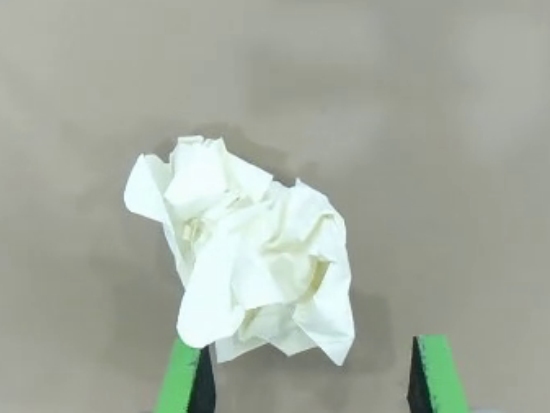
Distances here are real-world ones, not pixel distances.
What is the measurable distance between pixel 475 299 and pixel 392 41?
2.89 inches

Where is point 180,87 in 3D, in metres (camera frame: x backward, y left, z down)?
(-0.159, 0.026, -0.032)

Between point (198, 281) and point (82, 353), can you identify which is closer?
point (198, 281)

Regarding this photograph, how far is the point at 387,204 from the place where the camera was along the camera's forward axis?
0.155 m

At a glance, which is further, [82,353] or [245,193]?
[82,353]

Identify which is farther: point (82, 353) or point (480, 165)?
point (82, 353)

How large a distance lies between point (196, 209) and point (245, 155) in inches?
0.90

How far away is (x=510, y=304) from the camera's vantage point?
6.08 inches

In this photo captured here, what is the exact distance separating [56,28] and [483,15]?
0.121 meters

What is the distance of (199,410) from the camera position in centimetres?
12.0

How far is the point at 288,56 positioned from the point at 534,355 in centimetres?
10.9

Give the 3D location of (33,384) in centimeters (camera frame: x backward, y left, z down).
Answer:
(-18.9, 8.5, 6.1)

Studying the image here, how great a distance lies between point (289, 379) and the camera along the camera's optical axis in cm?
17.0

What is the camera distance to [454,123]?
0.485ft

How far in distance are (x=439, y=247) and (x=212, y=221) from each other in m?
0.061

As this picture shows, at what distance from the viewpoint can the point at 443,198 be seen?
6.00 inches

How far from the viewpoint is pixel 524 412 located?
16.0 cm

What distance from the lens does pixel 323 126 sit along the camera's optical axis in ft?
0.506

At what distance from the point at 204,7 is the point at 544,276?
11.9 cm

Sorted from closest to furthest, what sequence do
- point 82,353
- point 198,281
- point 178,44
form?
point 198,281, point 178,44, point 82,353

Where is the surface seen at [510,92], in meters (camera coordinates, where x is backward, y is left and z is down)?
(-0.144, -0.061, -0.030)

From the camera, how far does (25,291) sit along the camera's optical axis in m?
0.182

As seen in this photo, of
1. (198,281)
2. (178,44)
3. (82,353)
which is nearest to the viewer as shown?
(198,281)
